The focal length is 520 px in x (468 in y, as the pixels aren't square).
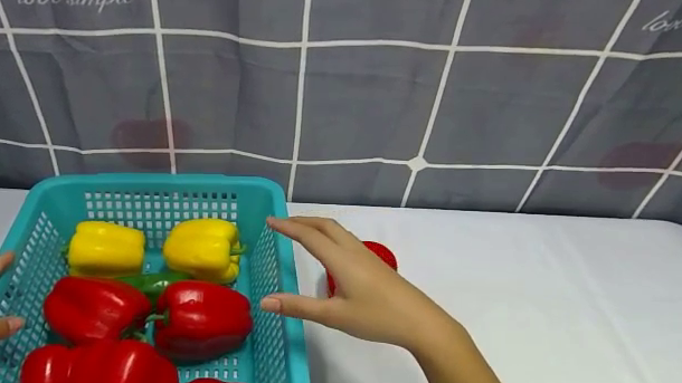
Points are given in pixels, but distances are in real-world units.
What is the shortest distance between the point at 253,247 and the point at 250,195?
0.065 m

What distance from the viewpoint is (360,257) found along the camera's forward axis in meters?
0.370

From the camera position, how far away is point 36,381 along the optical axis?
0.358m

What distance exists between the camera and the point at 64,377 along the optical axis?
0.363 metres

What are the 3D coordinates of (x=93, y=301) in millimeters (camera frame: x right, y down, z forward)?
(-217, 107, 417)

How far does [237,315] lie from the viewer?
1.581ft

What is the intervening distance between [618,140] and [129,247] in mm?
589

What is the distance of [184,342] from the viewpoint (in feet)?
1.422

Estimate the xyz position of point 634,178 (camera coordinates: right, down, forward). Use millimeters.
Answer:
(369, -14, 749)

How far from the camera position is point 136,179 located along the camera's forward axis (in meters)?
0.532

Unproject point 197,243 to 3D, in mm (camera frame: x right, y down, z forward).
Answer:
(-146, 59, 507)

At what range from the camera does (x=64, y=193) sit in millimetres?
510

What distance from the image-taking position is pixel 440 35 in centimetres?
57.3

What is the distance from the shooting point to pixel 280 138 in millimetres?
627

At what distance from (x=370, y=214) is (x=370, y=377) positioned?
0.282m
